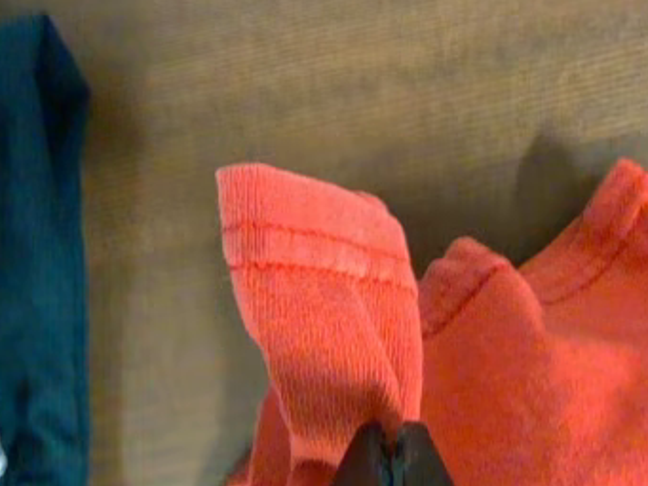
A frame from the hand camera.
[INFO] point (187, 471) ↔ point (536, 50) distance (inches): 7.9
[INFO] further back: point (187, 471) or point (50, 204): point (187, 471)
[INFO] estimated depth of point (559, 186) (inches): 8.4
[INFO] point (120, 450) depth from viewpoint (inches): 9.5
